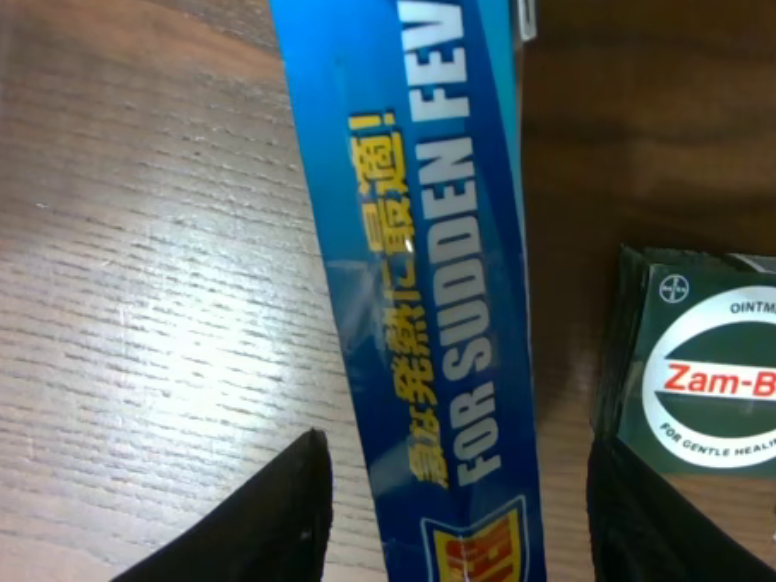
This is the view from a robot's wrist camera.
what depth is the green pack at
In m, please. 0.147 m
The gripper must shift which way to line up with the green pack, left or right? right
